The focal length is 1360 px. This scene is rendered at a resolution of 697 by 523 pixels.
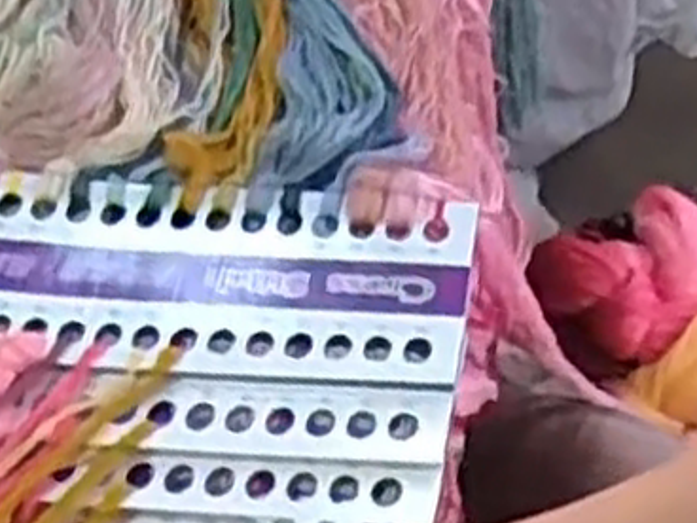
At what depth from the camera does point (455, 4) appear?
2.035 ft

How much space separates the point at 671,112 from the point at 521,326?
2.700ft

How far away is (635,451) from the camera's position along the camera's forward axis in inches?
31.26

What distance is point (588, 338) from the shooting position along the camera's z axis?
38.37 inches

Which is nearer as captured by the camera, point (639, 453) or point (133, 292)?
point (133, 292)

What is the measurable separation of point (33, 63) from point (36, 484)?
0.593ft

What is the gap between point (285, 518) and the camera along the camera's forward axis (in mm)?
416

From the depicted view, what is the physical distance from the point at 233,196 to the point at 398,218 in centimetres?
6.3

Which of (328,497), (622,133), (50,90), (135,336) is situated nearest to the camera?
(328,497)

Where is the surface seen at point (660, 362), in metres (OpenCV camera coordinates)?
(0.217, 0.070, 0.941)

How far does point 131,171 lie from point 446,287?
131mm

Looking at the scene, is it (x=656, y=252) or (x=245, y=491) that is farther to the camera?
(x=656, y=252)

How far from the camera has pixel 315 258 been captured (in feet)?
1.585

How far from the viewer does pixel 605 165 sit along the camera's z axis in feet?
4.469

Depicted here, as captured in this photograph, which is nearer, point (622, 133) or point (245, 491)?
point (245, 491)

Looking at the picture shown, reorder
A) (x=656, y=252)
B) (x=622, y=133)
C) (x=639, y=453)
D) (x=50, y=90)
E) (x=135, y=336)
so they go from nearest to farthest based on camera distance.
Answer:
(x=135, y=336)
(x=50, y=90)
(x=639, y=453)
(x=656, y=252)
(x=622, y=133)

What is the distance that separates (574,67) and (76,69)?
2.259 feet

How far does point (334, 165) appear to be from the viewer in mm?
502

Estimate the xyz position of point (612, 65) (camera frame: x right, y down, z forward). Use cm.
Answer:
(23.0, -17.1, 118.0)

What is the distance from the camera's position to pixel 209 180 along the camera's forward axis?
0.508 meters

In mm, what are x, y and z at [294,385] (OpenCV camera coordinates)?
(-18, 41, 445)

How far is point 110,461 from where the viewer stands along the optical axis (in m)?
0.436

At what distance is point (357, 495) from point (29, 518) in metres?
0.104
